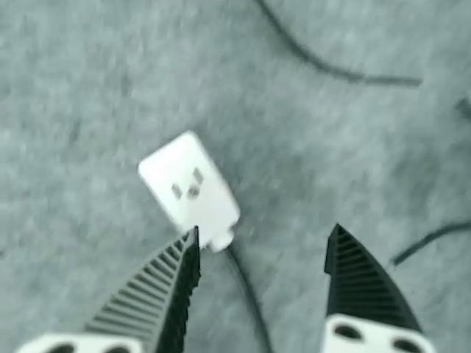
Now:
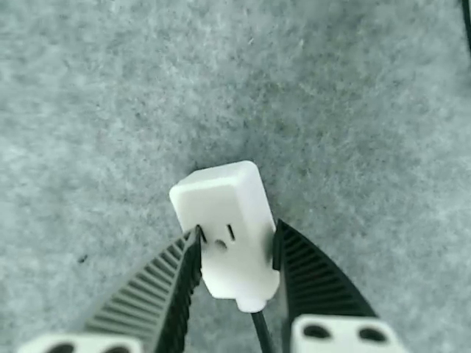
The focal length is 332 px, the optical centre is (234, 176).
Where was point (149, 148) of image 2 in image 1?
[36, 148]
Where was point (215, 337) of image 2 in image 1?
hidden
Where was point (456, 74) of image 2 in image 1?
[267, 44]
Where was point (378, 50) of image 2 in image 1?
[200, 40]
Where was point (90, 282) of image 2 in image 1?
[9, 277]
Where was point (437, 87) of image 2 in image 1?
[256, 56]
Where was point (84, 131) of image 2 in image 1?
out of view
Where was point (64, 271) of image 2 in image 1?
out of view
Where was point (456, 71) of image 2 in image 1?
[266, 42]
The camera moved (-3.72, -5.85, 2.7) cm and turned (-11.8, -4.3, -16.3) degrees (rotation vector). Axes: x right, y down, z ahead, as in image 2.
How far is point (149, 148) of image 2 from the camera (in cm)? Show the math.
In image 1: (36, 148)
Lens distortion: small
Without the rotation = (36, 148) rotated by (11.8, 4.3, 16.3) degrees = (84, 27)
Disparity in y = 27 − 148 = -121 px
Pixels from centre = 27 − 176 = -149 px
Depth = (focal length × move down − pixels from centre × move ahead) ÷ disparity = (332 × (-5.85) − (-149) × 2.7) ÷ (-121) = (-1942.2 − (-402.3)) ÷ (-121) = -1539.9 ÷ (-121) = 12.7 cm
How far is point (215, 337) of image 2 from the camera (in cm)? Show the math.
In image 1: hidden, so can't triangulate
Depth ≈ 15.1 cm
